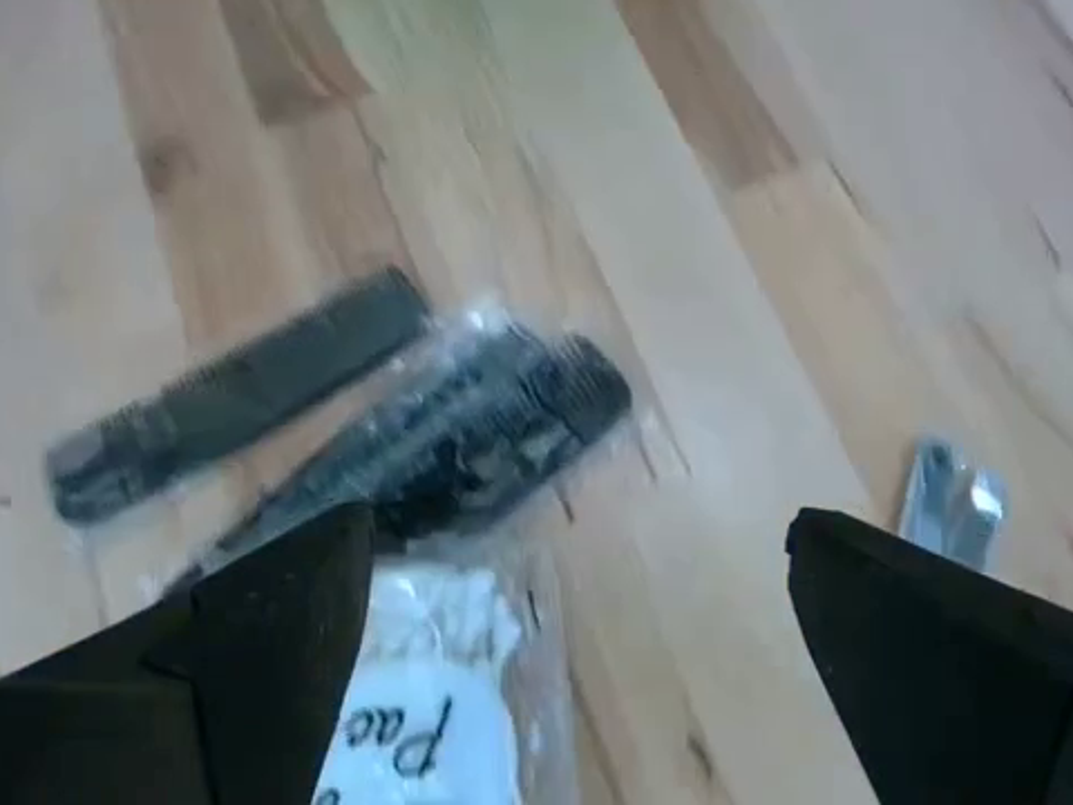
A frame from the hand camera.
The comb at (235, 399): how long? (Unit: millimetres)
127

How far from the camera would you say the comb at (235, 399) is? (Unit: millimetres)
224

